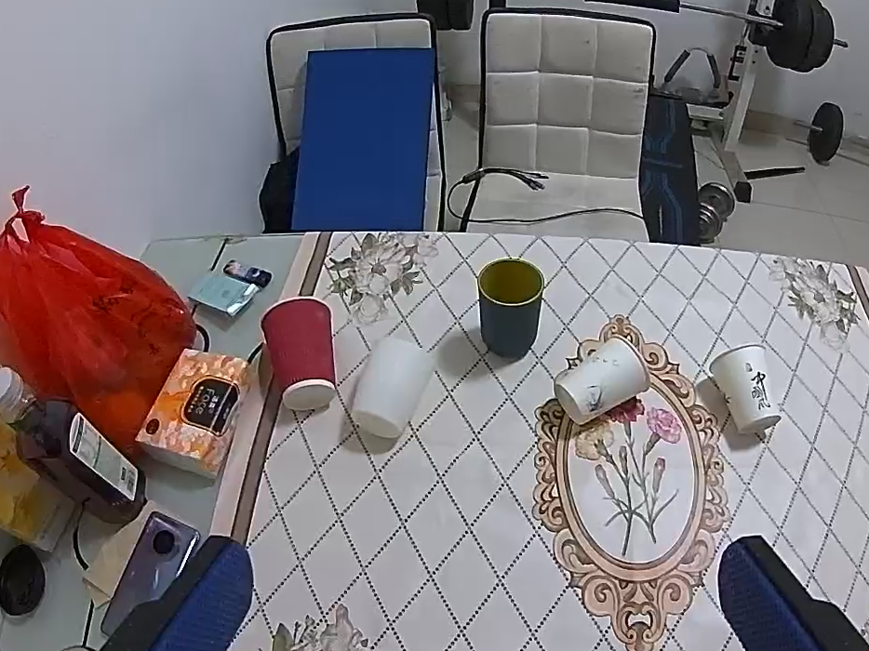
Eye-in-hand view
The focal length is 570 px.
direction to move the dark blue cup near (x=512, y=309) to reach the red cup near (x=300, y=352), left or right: left
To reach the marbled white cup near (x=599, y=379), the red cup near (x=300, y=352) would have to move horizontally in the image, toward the right.
